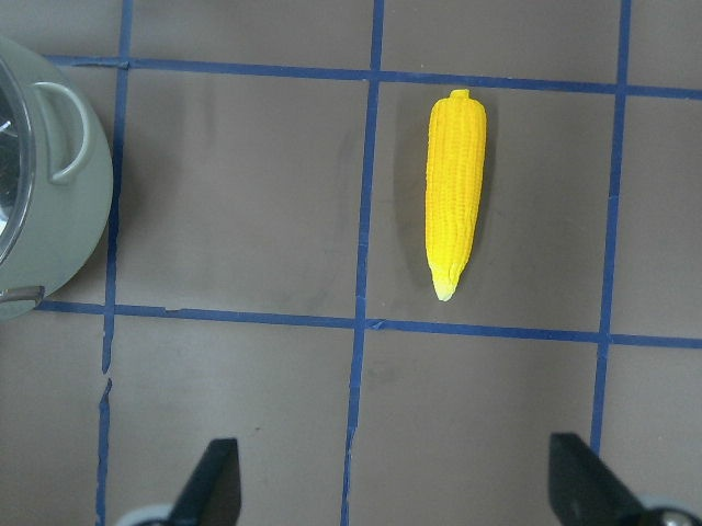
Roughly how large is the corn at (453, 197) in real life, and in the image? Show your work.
Actual size ~ 19.0 cm
Edges: (447, 301), (460, 89)
Size in the image = sqrt((460 - 447)**2 + (301 - 89)**2) = 212 px
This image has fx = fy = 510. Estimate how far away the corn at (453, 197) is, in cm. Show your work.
Distance from the camera = focal length * actual size / size in the image = 510 * 19.0 / 212 = 45.7 cm
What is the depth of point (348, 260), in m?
0.494
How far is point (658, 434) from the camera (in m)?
0.495
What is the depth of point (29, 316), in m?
0.499
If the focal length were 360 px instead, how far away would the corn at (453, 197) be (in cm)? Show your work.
Distance from the camera = focal length * actual size / size in the image = 360 * 19.0 / 212 = 32.3 cm
